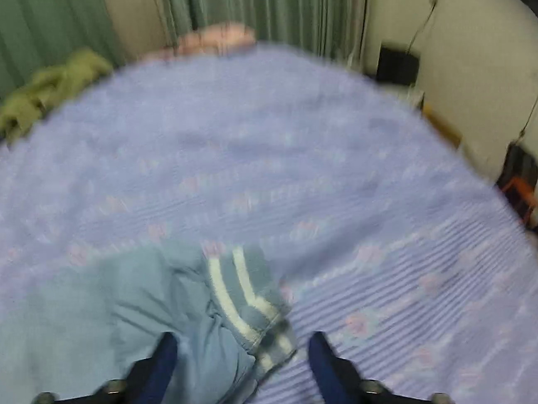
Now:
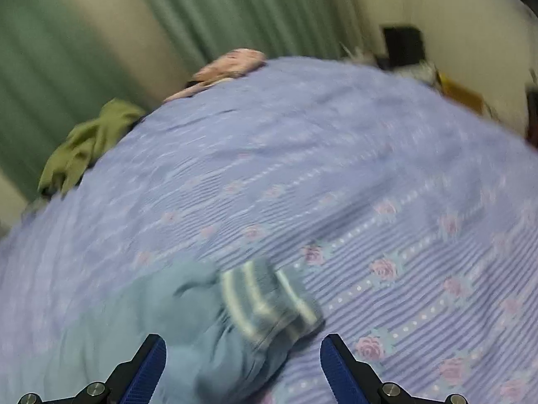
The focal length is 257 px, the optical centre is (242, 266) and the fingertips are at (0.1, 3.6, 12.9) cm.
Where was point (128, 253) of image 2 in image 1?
[60, 239]
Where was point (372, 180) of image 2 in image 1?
[357, 214]
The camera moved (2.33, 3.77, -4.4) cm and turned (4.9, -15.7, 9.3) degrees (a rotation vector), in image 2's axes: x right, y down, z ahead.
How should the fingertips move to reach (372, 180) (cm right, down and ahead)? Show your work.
In image 1: (357, 214)
Lens distortion: too large to triangulate
Depth by eye: about 24.3 cm
Right of the camera: about 14.1 cm
Down from the camera: about -9.3 cm
Offset = (right, down, depth) - fingertips = (14.1, -9.3, 24.3) - (0.1, 3.6, 12.9) = (14.0, -12.9, 11.4) cm
Between the fingers? no
